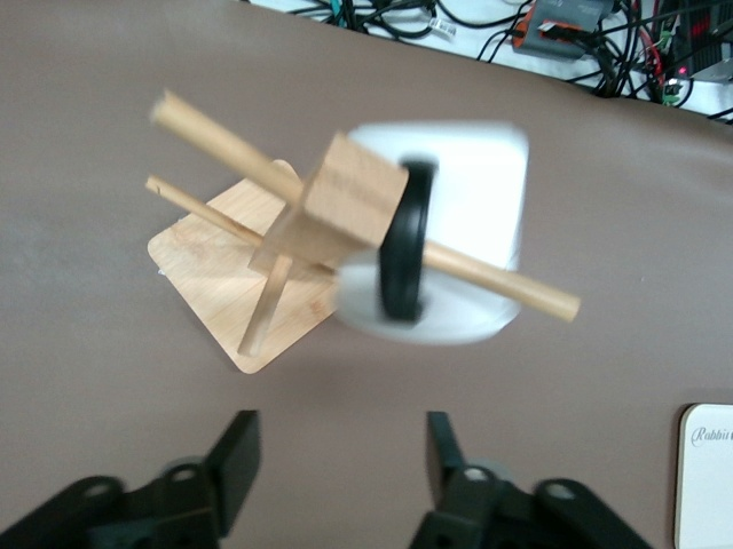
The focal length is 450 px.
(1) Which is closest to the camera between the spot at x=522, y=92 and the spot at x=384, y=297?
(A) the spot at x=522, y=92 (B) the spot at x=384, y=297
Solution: B
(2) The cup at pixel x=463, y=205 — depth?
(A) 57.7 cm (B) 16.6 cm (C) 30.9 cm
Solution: B
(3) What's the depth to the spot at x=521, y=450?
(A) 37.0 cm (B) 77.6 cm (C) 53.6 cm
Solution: C
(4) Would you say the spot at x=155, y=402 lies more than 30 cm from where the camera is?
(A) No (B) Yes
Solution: B
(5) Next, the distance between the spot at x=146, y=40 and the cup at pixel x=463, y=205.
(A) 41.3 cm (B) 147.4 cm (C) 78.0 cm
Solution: A
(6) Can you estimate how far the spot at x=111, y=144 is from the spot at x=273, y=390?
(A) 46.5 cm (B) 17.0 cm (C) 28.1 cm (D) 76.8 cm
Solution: C
